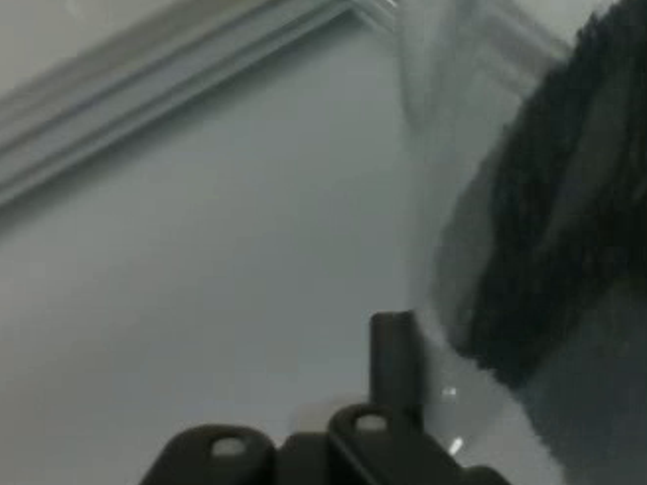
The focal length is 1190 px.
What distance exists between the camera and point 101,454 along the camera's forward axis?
2.647 feet

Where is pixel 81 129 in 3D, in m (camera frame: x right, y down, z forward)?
(-0.209, -0.099, 1.047)

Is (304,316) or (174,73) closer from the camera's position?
(304,316)

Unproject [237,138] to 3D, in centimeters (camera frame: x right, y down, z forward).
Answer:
(-7.2, -8.6, 99.4)

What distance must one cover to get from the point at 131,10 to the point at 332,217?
402 millimetres

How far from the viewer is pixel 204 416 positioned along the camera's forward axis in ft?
2.598

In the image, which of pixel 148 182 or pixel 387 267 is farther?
pixel 148 182

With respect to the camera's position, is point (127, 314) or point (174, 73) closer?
point (127, 314)

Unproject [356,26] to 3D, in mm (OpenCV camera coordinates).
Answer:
(28, -192, 1045)

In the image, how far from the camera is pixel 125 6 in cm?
117.7

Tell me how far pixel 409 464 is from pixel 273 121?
2.897ft

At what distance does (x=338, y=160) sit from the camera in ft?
3.042

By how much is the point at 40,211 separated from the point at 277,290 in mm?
272

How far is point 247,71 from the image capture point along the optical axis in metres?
1.062

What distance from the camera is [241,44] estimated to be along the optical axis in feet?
3.465

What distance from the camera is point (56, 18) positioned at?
47.17 inches

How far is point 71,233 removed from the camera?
982 millimetres

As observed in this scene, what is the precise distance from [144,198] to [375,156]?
198mm

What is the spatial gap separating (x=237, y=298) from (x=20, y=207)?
0.270 meters

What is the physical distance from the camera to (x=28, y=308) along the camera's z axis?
3.071ft
